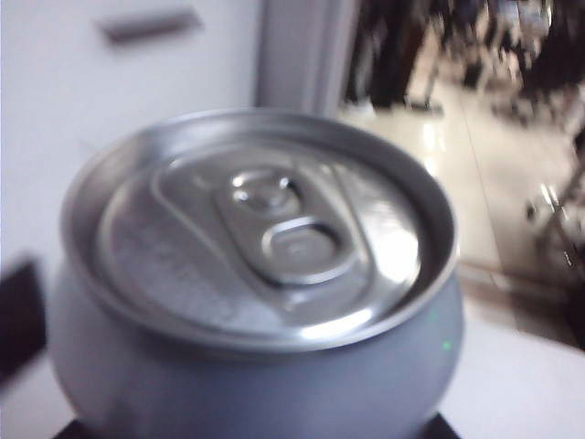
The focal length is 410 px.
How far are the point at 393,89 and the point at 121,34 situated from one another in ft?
10.132

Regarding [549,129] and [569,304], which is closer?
[569,304]

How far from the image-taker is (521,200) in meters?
2.335

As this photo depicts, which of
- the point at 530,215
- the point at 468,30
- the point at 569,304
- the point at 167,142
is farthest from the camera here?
the point at 468,30

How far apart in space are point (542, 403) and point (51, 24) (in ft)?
1.557

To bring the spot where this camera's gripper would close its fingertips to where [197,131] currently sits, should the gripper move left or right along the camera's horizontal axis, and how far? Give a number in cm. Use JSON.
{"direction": "left", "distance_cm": 3.0}

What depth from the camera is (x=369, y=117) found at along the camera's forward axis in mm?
3158

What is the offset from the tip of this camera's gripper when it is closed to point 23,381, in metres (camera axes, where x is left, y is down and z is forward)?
(0.187, 0.076, 0.199)

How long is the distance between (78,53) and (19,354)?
0.256 meters

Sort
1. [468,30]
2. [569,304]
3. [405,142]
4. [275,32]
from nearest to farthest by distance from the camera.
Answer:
1. [275,32]
2. [569,304]
3. [405,142]
4. [468,30]

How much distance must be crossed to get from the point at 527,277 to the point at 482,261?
185 mm

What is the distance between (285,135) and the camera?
0.568 ft

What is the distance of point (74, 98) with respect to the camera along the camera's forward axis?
0.337 metres

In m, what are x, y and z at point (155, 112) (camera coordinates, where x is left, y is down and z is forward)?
(0.158, -0.117, 0.455)

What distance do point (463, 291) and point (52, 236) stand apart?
153.8 cm

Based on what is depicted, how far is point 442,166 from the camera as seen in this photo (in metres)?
2.583

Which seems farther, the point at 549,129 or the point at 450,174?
the point at 549,129

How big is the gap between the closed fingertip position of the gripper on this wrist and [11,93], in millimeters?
290

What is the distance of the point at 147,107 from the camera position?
1.432 ft

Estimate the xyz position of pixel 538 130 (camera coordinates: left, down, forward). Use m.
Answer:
(-1.988, -0.752, 3.478)

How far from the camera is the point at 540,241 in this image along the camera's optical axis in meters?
1.997

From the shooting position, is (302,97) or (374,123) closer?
(302,97)

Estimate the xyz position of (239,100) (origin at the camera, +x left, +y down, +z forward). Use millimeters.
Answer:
(98, -195, 673)

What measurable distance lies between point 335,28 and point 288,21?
7.6 centimetres

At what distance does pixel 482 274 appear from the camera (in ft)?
5.636

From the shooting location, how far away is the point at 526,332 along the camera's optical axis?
1468 millimetres

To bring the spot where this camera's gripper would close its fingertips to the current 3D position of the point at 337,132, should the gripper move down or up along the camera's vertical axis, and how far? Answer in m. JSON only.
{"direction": "up", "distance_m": 0.075}
